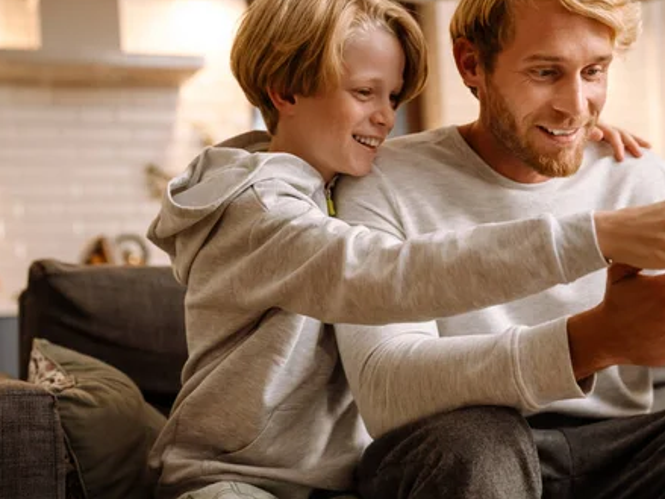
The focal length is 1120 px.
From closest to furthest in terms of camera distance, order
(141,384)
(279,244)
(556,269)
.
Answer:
(556,269), (279,244), (141,384)

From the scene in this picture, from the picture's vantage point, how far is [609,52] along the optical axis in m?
1.88

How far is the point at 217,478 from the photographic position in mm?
1653

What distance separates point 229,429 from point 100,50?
12.6 feet

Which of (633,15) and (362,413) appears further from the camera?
(633,15)

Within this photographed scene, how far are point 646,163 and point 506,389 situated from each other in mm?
819

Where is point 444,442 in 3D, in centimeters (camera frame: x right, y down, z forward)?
(14, 24, 140)

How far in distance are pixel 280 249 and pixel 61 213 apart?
4144 millimetres

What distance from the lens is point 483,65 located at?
200 cm

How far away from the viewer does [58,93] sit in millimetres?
5524

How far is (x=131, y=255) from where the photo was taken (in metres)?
5.40

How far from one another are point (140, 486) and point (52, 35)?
3713 millimetres

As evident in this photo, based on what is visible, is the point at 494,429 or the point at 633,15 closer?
the point at 494,429

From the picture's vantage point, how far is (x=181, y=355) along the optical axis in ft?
7.55

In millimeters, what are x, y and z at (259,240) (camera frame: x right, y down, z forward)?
(-102, -13, 1579)

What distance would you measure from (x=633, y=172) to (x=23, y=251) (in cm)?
396

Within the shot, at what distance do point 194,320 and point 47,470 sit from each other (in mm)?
311

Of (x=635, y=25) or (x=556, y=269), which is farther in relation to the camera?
(x=635, y=25)

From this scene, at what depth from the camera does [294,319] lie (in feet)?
5.31

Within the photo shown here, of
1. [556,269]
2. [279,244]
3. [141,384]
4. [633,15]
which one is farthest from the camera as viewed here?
[141,384]

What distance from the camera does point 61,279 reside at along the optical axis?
2.28 m

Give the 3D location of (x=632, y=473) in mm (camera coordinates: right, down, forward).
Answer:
(462, 345, 1716)

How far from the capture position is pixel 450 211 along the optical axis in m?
1.89
